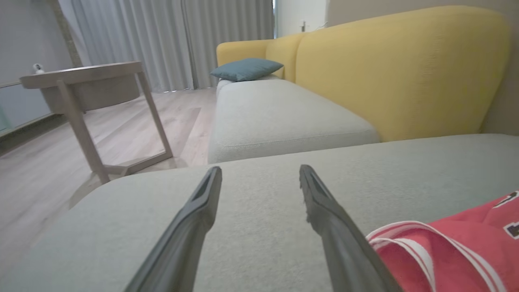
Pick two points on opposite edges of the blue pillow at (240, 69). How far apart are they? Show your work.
Physical span: about 65.2 cm
Edge pixels: (210, 72), (283, 66)
Span in the image = sqrt((283 - 210)^2 + (72 - 66)^2) = 73 px
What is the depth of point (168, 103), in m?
2.621
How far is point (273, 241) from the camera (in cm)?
23.2
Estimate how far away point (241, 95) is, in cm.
101.6
